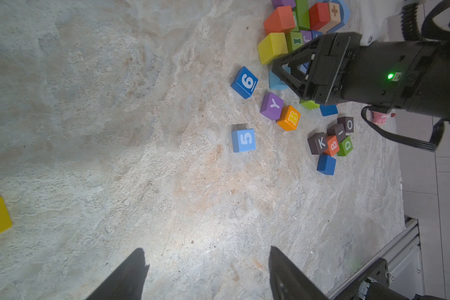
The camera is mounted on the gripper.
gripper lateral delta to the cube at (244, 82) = 5.0 cm to the right
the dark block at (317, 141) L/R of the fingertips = Right
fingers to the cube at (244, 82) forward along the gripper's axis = 19.3 cm
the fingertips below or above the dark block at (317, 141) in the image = Below
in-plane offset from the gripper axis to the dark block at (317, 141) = 19.9 cm to the right / 2.5 cm down
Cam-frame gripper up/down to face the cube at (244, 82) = Up
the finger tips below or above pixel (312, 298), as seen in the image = Above
